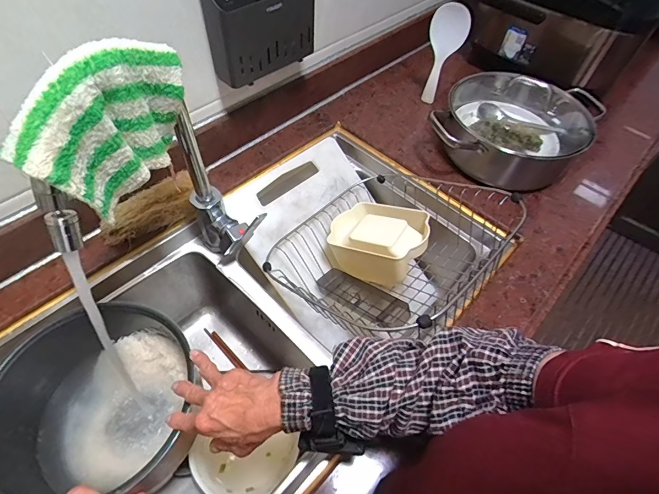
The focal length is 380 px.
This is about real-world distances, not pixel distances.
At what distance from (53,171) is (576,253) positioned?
70.5cm

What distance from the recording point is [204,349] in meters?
0.736

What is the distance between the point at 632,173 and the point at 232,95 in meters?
0.766

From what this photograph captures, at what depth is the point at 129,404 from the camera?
0.527 metres

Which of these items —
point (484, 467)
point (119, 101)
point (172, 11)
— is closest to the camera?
point (484, 467)

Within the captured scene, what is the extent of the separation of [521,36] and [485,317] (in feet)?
2.129

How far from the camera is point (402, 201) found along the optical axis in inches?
28.97

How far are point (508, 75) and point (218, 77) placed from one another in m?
0.545

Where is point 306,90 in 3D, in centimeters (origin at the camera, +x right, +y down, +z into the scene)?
(-4.9, -32.7, 78.7)

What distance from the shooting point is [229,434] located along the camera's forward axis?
14.55 inches

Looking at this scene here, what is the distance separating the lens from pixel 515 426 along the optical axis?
0.832 ft

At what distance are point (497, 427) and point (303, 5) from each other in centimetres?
64.3

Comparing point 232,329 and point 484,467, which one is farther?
point 232,329

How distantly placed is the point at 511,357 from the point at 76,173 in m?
0.389

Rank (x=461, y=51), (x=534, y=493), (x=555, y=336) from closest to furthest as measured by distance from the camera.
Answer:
(x=534, y=493) → (x=461, y=51) → (x=555, y=336)

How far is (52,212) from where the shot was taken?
1.063 ft

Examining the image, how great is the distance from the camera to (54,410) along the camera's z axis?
0.522 meters

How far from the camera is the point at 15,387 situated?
19.32 inches

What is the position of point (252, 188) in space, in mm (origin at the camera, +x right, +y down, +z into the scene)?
(-137, -105, 675)

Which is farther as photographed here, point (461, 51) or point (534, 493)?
point (461, 51)

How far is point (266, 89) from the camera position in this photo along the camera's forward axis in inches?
27.85

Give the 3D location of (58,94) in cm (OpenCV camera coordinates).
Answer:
(-20.8, -11.7, 28.9)

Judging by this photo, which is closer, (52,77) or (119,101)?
(52,77)
